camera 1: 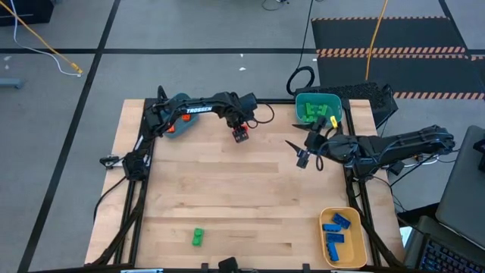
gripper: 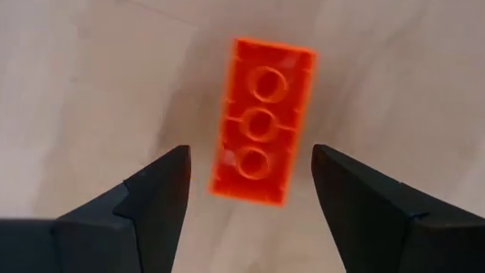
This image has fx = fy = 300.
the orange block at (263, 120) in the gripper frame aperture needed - 3.0 cm
